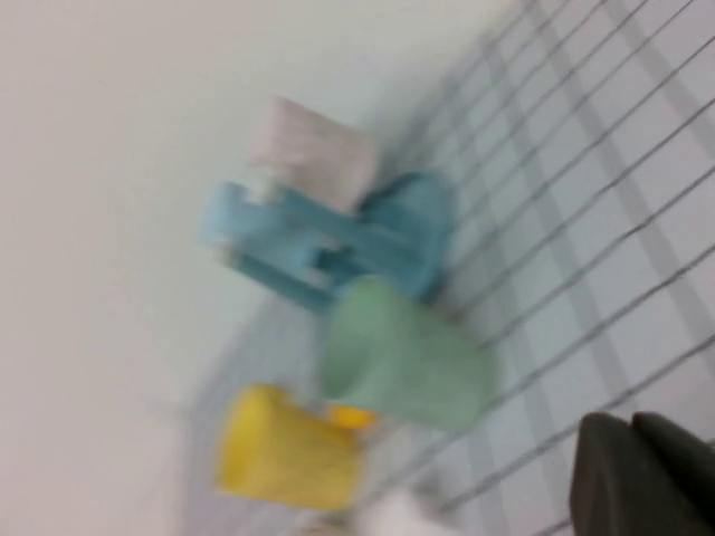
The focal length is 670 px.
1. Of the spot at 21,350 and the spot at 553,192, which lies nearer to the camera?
The spot at 553,192.
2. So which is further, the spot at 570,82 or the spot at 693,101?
The spot at 570,82.
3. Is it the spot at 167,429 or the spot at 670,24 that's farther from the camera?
The spot at 167,429.
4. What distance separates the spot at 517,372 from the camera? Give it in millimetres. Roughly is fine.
About 356 millimeters.
